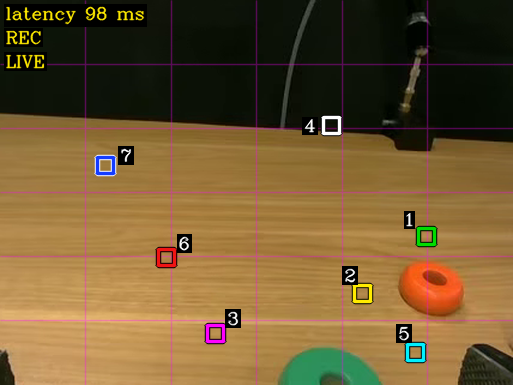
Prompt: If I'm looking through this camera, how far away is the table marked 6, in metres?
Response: Roughly 0.36m from the viewpoint.

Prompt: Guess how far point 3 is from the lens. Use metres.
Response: 0.30m.

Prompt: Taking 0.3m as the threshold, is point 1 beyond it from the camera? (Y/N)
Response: Y

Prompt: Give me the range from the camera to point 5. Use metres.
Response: 0.30m, roughly.

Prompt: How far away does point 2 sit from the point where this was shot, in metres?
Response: Its depth is about 0.35m.

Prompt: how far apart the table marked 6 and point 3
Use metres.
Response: Somewhere around 0.09m.

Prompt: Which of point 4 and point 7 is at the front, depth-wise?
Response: The nearer one is point 7.

